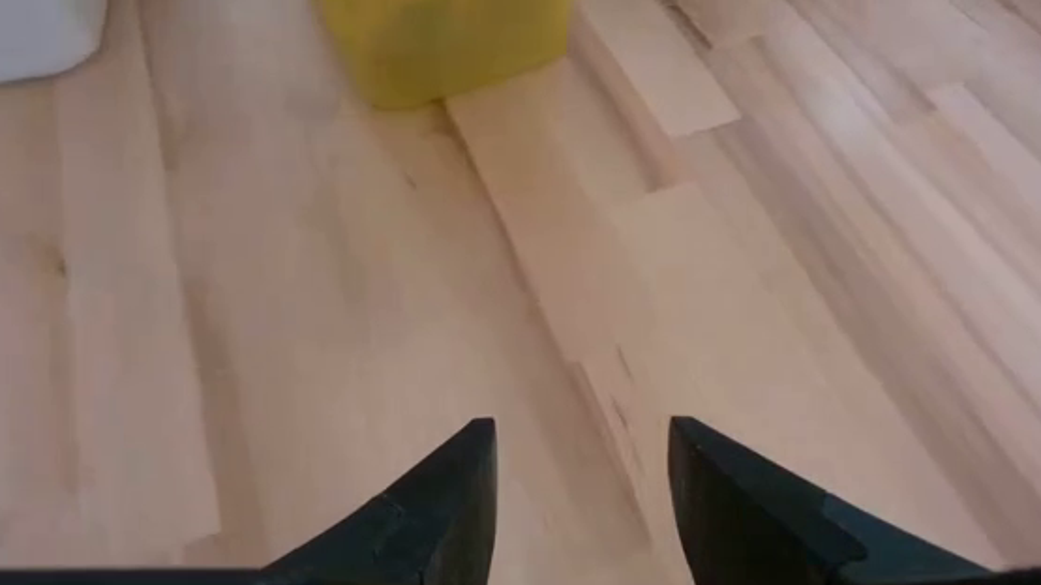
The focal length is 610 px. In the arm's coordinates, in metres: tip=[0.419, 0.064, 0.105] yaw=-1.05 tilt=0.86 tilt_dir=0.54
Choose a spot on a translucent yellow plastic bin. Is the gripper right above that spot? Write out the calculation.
Translucent yellow plastic bin: at (430, 44)
Going straight down, the gripper lands at: (570, 547)
Error right in the picture ≈ -0.061 m
Error up in the picture ≈ 0.219 m
Picture right, in the arm's axes = (cos(yaw), sin(yaw)) = (cos(-1.05), sin(-1.05)) = (0.498, -0.867)
Picture up, in the arm's axes = (-sin(yaw), cos(yaw)) = (0.867, 0.498)
Move = error right × picture right + error up × picture up = -0.061 × (0.498, -0.867) + 0.219 × (0.867, 0.498) = (0.159, 0.162) m
Goal = tip + move = (0.419, 0.064) + (0.159, 0.162) = (0.578, 0.226) m
Length of the move = √(0.159² + 0.162²) = 0.227 m
Lined up (within 0.02 m)? 0.227 ≥ 0.02, so no
